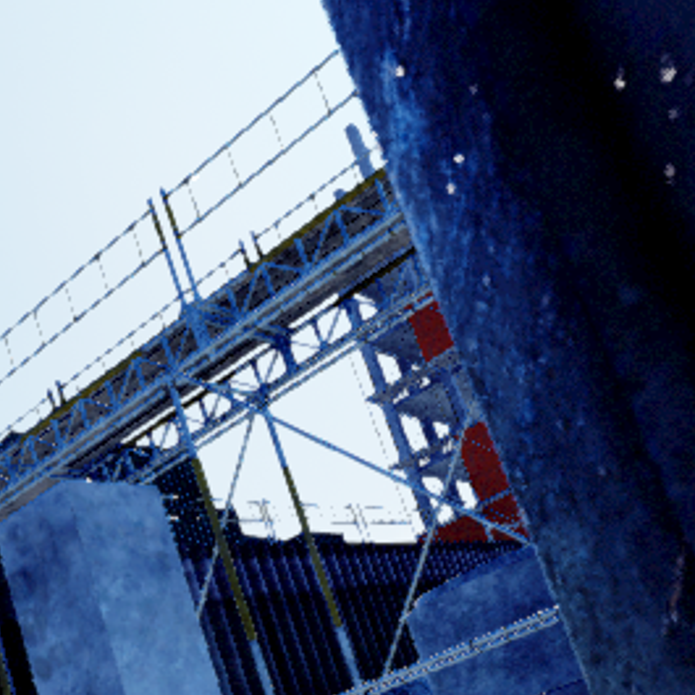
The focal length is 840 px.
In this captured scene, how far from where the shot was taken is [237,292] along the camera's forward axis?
9684 mm

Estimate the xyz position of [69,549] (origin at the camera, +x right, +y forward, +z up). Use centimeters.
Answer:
(-137, 424, -103)

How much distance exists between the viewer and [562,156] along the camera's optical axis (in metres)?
0.41

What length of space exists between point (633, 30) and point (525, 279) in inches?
6.3

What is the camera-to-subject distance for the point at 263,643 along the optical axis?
17.4 metres

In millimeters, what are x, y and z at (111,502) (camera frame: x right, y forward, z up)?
(-1225, 4505, -841)

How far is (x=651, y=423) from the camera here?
0.36 metres

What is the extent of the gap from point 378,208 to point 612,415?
879 cm

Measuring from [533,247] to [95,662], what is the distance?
409cm

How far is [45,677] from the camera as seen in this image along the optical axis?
13.8 feet

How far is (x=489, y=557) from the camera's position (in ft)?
93.3

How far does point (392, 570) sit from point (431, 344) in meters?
22.8

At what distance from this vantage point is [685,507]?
0.34 meters

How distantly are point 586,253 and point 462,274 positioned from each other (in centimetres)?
21

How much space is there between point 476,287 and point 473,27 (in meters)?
0.18

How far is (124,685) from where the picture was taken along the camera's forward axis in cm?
390

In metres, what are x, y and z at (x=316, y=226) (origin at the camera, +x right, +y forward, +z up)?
(-0.26, 8.86, 1.09)

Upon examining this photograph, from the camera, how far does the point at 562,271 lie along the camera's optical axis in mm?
464
